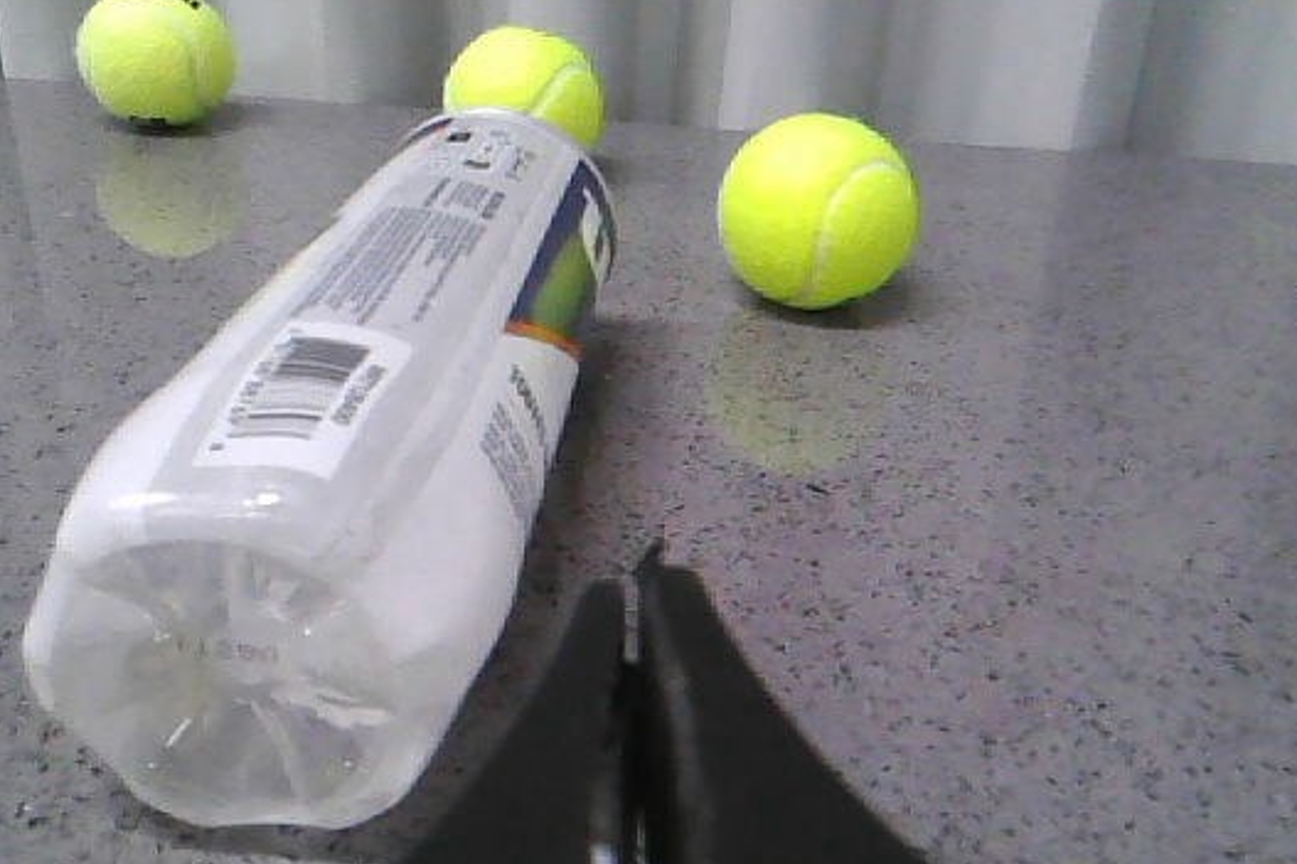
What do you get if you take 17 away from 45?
Taking 17 away from 45 leaves 28.
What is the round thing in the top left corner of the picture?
It is a yellow-green tennis ball.
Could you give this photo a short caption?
Tennis balls and their can on a counter
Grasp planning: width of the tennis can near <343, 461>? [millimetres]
Something like 67mm.
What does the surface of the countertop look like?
It is grey with lots of small dark speckles.
